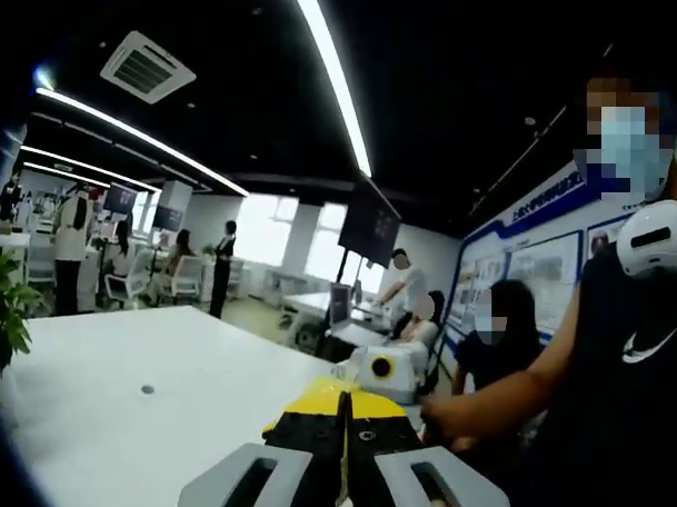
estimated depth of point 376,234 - 4 ft
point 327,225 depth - 17 ft
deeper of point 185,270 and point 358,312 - Point 185,270
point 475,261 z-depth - 11 ft
